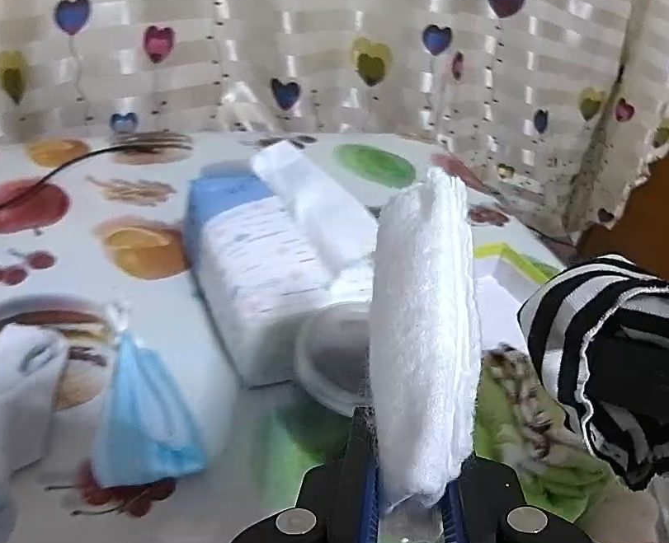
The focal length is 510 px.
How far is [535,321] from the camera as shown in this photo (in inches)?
5.64

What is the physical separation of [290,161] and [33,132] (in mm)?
432

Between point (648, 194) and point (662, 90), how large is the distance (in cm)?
25.9

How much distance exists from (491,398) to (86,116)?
57.5 centimetres

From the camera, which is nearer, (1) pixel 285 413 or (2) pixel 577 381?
(2) pixel 577 381

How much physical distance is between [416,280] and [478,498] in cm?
5.2

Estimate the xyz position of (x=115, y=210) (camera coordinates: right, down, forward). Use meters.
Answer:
(-0.188, -0.052, 0.403)

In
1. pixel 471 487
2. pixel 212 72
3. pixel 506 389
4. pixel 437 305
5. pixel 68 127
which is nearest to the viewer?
pixel 471 487

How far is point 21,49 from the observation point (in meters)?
0.489

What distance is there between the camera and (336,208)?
294 millimetres

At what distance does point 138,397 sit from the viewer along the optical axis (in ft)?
0.760

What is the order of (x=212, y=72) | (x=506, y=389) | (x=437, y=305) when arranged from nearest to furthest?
(x=437, y=305) < (x=506, y=389) < (x=212, y=72)

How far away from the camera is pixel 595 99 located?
0.868m

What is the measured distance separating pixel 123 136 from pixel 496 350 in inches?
17.82

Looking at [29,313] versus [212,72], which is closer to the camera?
[29,313]

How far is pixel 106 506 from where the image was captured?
0.207 metres

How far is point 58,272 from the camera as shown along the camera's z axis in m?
0.328

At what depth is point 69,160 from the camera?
0.460 metres

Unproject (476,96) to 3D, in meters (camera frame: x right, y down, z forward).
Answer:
(0.235, -0.301, 0.808)

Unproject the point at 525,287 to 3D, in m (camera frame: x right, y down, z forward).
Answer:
(0.151, 0.013, 0.384)

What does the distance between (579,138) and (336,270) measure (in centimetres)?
86.2

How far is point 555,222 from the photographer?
3.343ft
